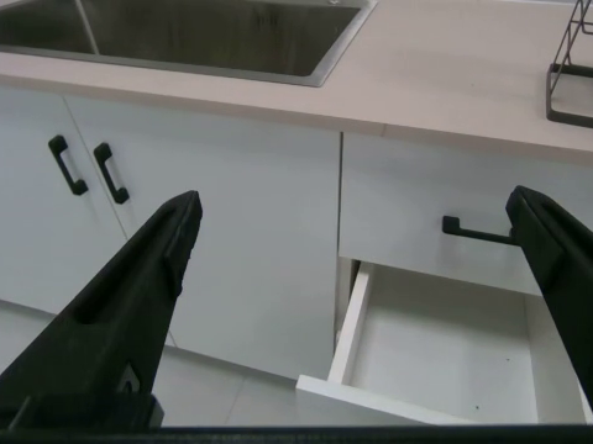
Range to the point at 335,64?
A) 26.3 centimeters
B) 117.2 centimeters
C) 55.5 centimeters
C
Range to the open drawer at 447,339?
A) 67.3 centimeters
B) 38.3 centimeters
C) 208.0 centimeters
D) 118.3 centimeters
A
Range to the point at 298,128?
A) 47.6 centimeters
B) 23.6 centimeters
A
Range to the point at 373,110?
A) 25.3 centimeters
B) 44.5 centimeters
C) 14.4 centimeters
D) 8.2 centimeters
B
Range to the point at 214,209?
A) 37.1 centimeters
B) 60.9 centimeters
B
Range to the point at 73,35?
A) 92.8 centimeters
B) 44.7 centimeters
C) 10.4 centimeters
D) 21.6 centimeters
A
